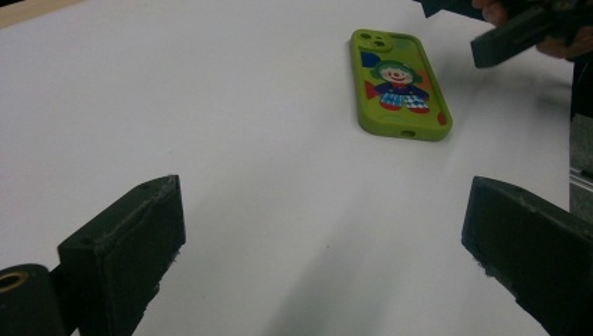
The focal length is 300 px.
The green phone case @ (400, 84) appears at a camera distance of 27.2 cm.
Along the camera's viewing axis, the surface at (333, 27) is 34.9 cm out.
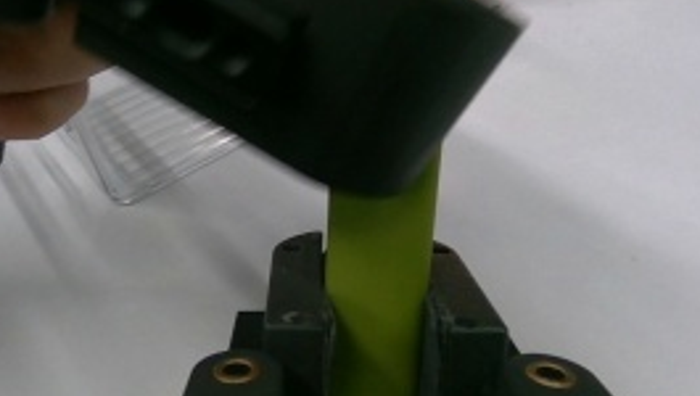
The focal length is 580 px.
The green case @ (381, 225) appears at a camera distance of 7.7 cm.
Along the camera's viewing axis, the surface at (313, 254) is 9.3 cm out.
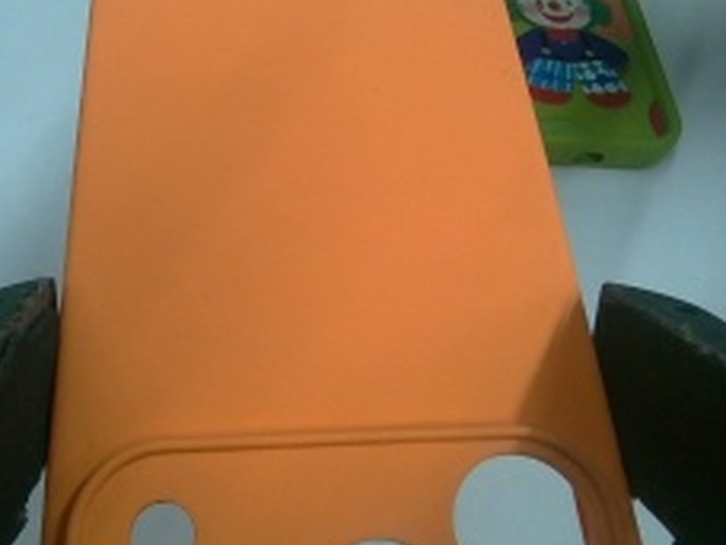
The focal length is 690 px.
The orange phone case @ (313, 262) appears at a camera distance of 9.0 cm.
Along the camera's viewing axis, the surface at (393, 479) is 7.9 cm out.
